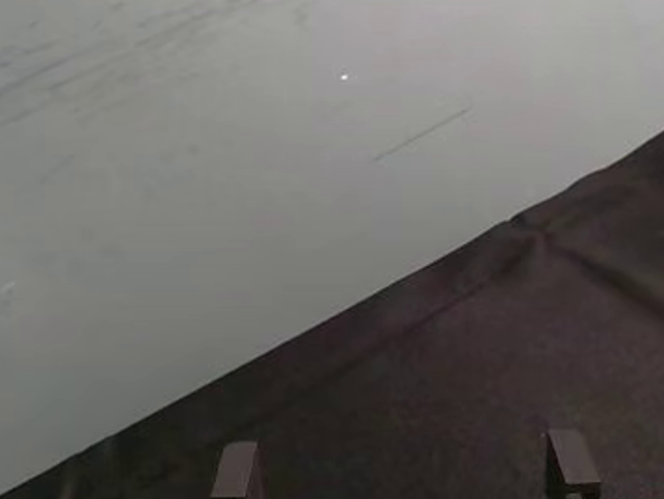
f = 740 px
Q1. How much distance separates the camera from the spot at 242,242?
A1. 71.5 centimeters

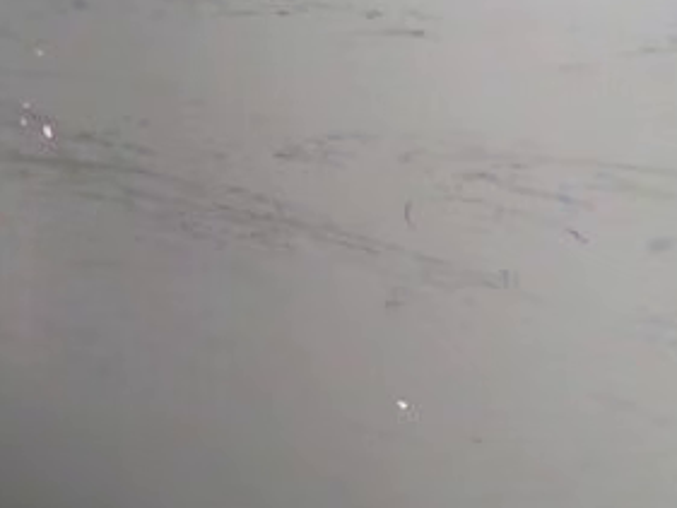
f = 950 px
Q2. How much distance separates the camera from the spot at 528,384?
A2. 60.0 centimeters

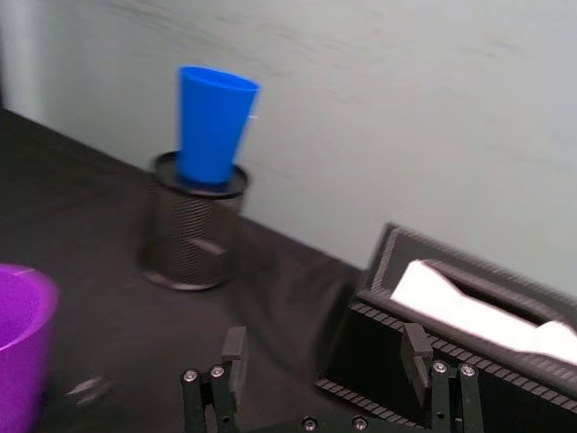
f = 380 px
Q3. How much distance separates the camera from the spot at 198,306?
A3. 32.6 centimeters

